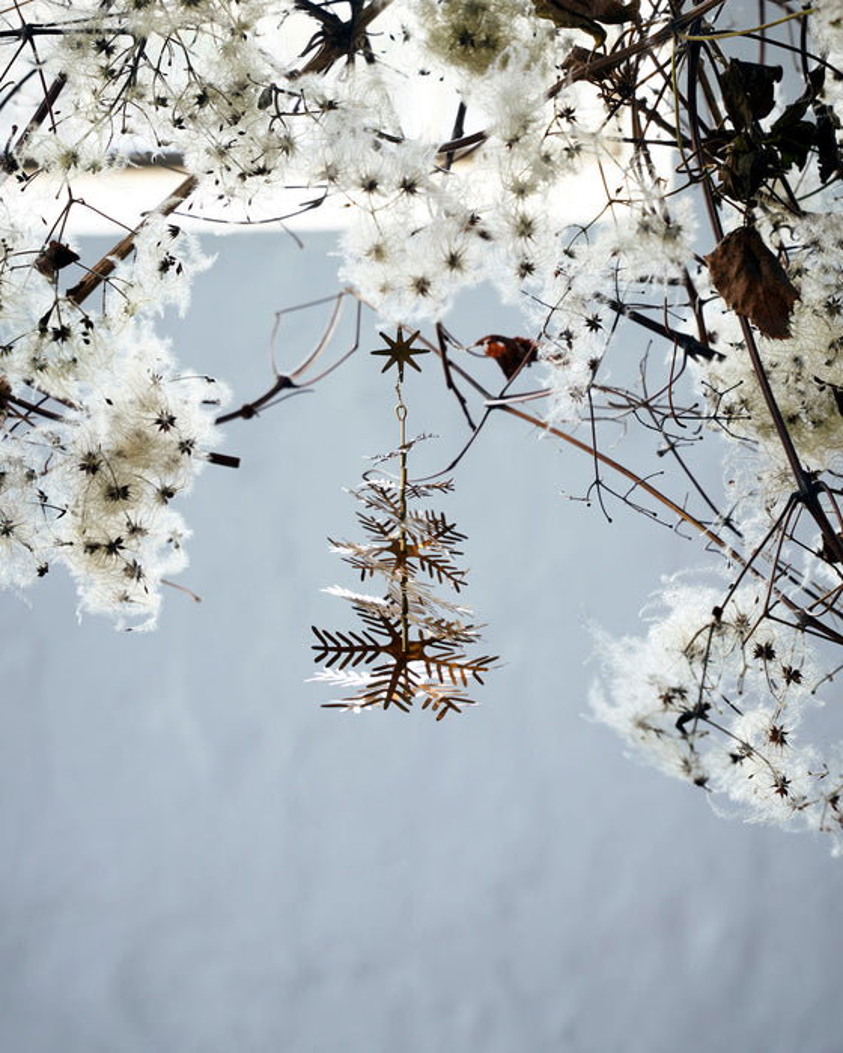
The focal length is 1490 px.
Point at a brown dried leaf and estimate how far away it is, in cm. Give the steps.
Pixel: (753, 282)
Opposite edges: (726, 235), (788, 336)
Apparent span = √((788 − 726)² + (336 − 235)²) = 119 px
Physical span ≈ 4.1 cm
Depth = focal length × physical span / apparent span = 1490 × 4.1 / 119 = 51.3 cm
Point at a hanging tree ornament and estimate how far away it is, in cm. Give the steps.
Pixel: (410, 605)
Opposite edges: (401, 328), (407, 710)
Apparent span = √((407 − 401)² + (710 − 328)²) = 382 px
Physical span ≈ 14.4 cm
Depth = focal length × physical span / apparent span = 1490 × 14.4 / 382 = 56.2 cm
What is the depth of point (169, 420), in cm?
57.5
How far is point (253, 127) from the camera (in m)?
0.555
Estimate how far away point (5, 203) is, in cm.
55.9
